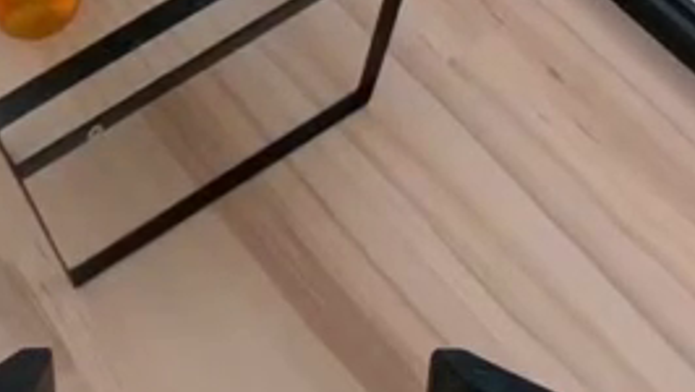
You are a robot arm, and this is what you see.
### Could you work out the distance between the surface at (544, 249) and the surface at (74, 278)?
255 mm.

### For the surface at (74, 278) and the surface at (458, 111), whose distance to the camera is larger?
The surface at (458, 111).

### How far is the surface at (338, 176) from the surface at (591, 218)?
139 mm.

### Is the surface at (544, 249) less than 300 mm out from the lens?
No.

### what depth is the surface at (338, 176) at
491 mm.

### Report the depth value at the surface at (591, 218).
502 mm.

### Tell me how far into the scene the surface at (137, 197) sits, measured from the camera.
468 mm.

